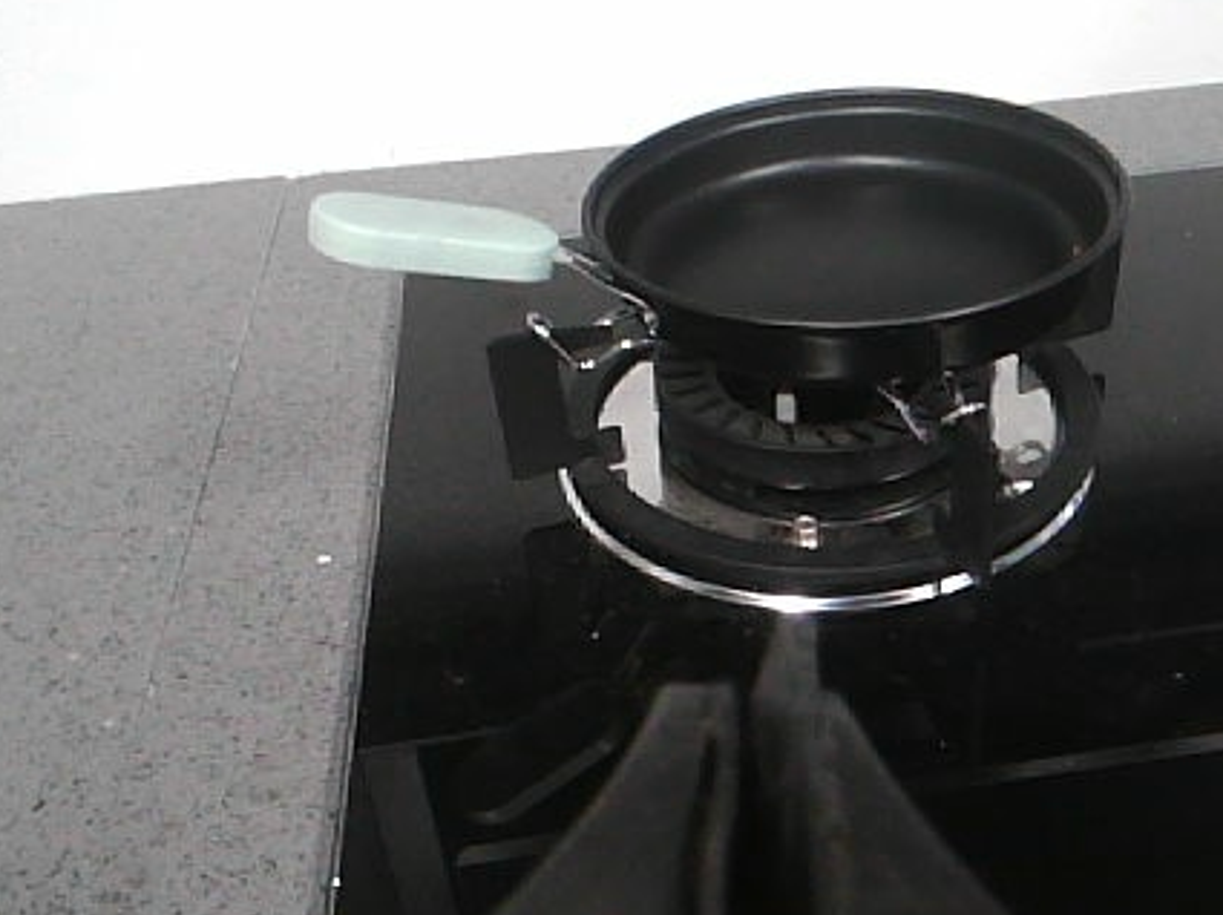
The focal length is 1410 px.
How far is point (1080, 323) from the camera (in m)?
0.488
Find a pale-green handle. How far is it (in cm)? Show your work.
Location: (355, 228)
Opposite edges: (308, 222), (556, 253)
Span in the image = sqrt((556 - 308)^2 + (253 - 222)^2) = 250 px
Actual span ≈ 6.4 cm
Distance = focal length * actual span / span in the image = 1410 * 6.4 / 250 = 36.1 cm
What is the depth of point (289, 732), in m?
0.386
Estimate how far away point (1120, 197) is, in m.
0.415
